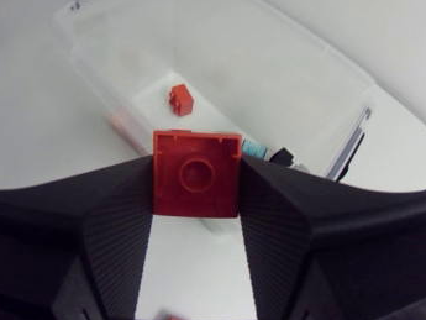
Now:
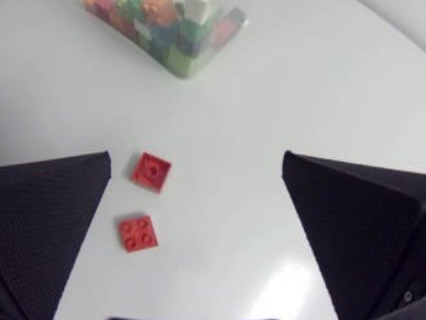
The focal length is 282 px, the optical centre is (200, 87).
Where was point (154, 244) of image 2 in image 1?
out of view
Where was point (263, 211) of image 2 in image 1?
out of view
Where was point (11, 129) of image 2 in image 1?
hidden
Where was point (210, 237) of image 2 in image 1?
out of view
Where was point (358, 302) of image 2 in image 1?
on the gripper
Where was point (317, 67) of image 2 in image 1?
hidden
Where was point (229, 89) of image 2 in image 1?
hidden
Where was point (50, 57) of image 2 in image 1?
hidden
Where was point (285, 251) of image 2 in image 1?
out of view
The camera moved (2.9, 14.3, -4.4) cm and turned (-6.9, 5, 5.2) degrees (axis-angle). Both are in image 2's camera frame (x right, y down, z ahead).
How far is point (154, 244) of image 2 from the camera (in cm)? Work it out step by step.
Same point in image 1: out of view, so can't triangulate
Estimated depth ≈ 23.5 cm
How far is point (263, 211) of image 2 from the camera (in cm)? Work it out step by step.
Same point in image 1: out of view, so can't triangulate
Estimated depth ≈ 28.1 cm
